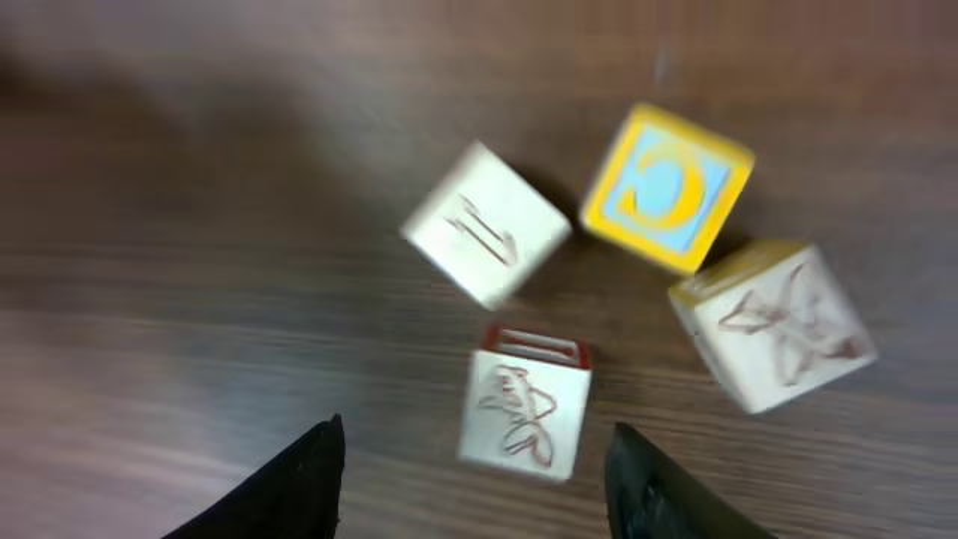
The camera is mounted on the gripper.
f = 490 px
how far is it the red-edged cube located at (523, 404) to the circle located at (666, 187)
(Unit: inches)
2.5 inches
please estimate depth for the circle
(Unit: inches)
4.4 inches
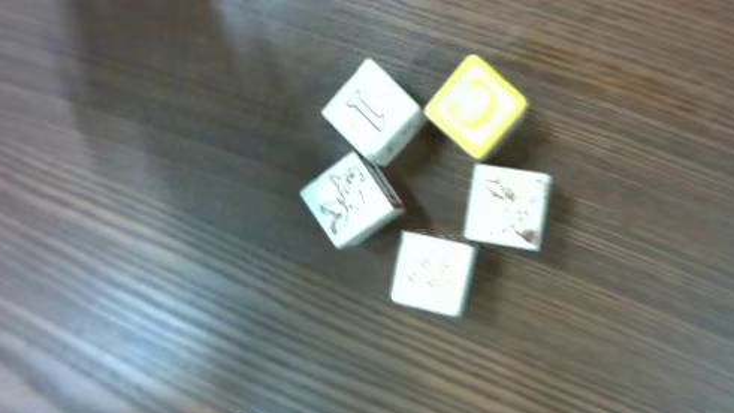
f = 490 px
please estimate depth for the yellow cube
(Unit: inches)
7.4 inches
